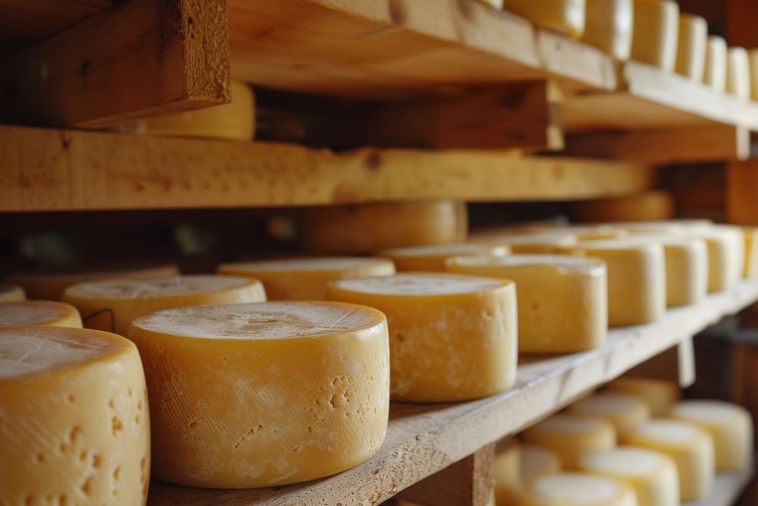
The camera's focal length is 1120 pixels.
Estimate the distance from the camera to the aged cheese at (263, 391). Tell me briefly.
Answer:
The depth of the aged cheese at (263, 391) is 0.947 m.
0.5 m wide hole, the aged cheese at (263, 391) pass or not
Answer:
Yes
